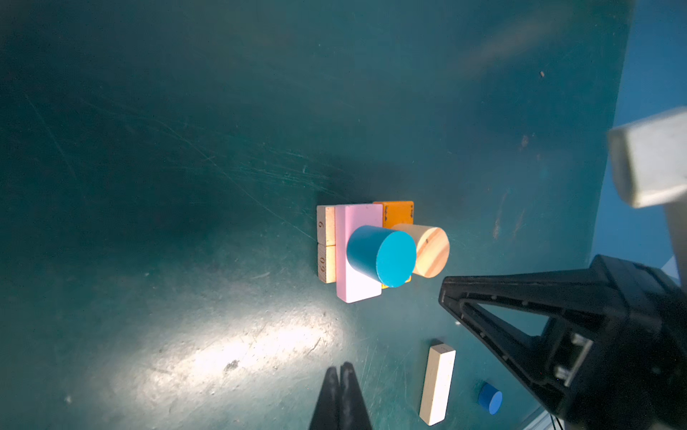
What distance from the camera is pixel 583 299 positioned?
11.3 centimetres

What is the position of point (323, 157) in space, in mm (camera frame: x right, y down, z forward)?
(-12, -49, 170)

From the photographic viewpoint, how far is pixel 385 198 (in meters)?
0.202

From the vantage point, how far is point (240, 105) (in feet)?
0.461

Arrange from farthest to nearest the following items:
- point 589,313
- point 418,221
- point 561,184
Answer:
point 561,184
point 418,221
point 589,313

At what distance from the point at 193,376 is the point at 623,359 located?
0.720ft

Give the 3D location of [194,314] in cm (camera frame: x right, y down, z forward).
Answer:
(-8.6, 4.6, 14.3)

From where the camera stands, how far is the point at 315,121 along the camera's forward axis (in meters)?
0.163

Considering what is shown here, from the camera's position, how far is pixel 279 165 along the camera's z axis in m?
0.156

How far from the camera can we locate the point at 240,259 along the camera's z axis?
0.498ft

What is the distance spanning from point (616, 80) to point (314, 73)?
55.6cm

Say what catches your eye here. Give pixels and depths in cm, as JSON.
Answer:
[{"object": "pink bar", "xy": [357, 223], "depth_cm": 15.6}, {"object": "teal cylinder", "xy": [383, 254], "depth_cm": 13.3}]

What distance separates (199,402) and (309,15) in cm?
23.8

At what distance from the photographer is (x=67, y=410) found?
4.75 inches

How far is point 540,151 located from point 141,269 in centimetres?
43.2

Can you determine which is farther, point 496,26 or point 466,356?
point 466,356

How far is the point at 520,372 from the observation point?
0.430ft

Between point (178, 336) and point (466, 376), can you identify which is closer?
point (178, 336)
